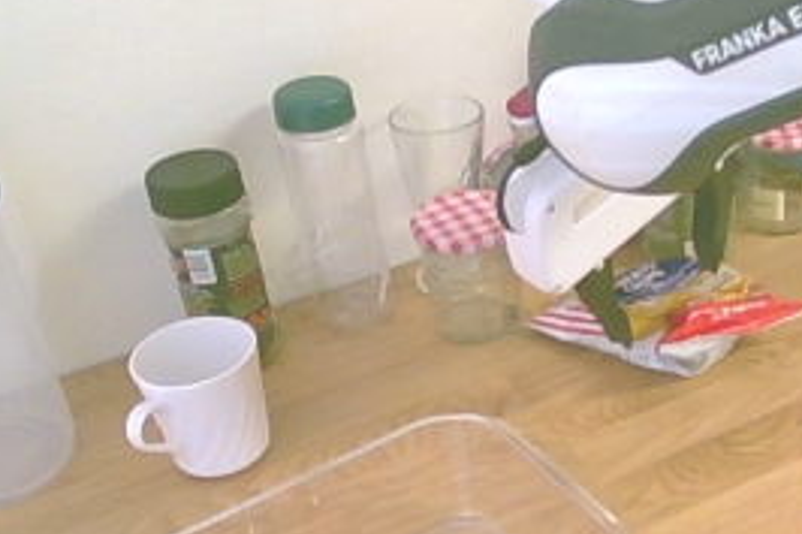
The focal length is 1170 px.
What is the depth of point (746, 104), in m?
0.453
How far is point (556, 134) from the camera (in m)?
0.513
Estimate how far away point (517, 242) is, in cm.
67.4
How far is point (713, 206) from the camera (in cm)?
77.0
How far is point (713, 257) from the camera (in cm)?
80.5
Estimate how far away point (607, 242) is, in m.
0.700
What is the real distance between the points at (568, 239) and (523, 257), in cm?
2.8
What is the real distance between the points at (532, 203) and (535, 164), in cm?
2.2
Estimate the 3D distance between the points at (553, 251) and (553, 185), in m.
0.042
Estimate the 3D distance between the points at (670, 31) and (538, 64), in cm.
7.4
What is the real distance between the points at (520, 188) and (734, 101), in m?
0.211
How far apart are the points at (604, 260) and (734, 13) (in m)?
0.300
